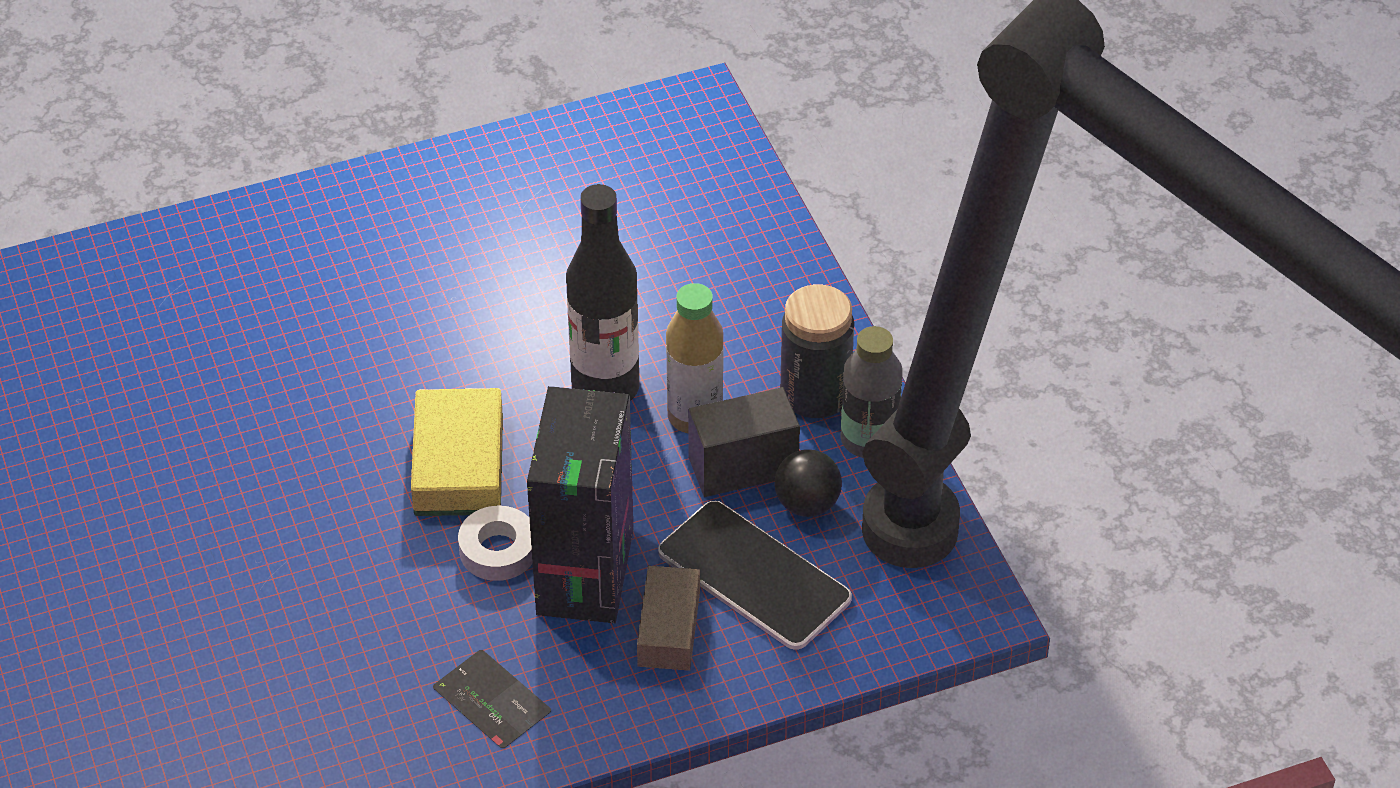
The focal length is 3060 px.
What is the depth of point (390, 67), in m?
4.11
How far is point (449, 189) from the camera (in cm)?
284.6
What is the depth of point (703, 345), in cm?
256.7
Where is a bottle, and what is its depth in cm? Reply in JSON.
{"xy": [869, 388], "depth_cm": 256.3}
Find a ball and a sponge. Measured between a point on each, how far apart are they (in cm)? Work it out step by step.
Ball: pixel (808, 483), depth ≈ 254.5 cm
Sponge: pixel (456, 451), depth ≈ 258.7 cm
Gap across the image ≈ 29.7 cm
Depth gap = 258.7 - 254.5 = 4.2 cm
Total distance = √(gap across the image² + depth gap²) = √(29.7² + 4.2²) = 30.0 cm
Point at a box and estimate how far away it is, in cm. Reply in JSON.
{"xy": [581, 504], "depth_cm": 240.0}
